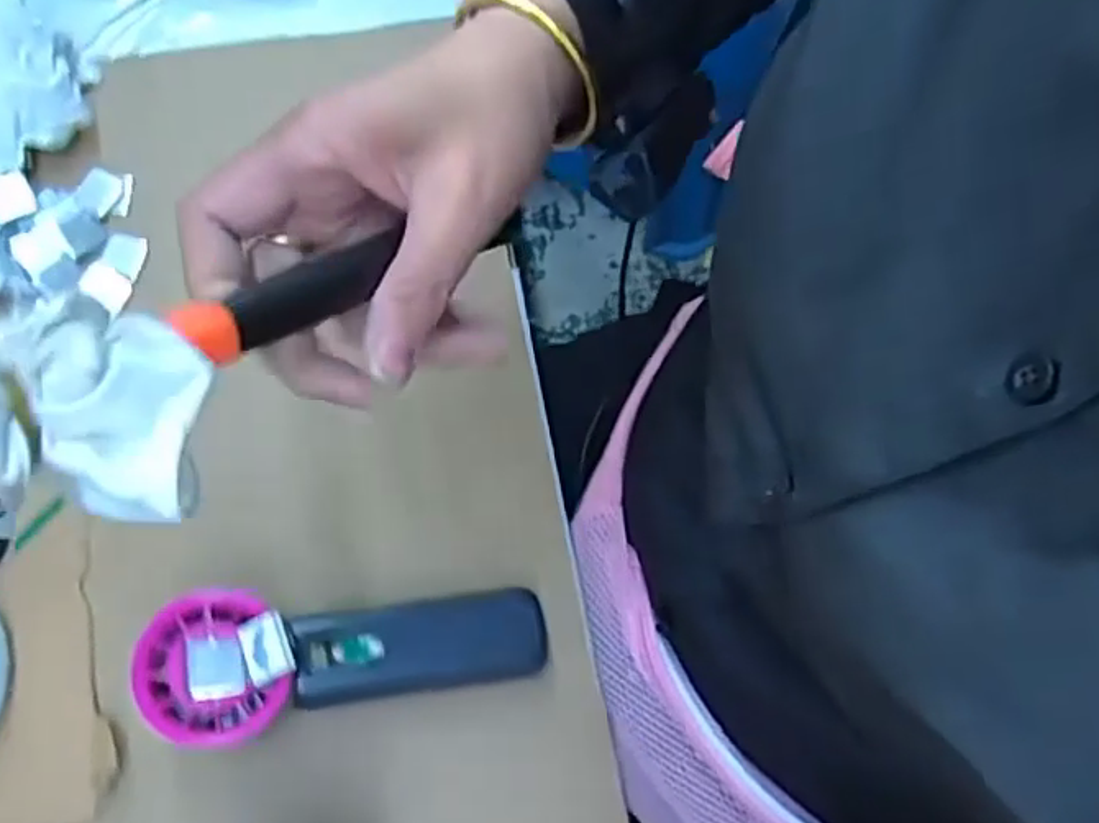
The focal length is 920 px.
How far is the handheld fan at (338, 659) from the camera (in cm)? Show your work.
Edges: (130, 667), (546, 664)
Real span ≈ 16.3 cm
Span in pixels = √((546 − 130)² + (667 − 664)²) = 416 px
Depth = focal length × real span / span in pixels = 920 × 16.3 / 416 = 36.0 cm
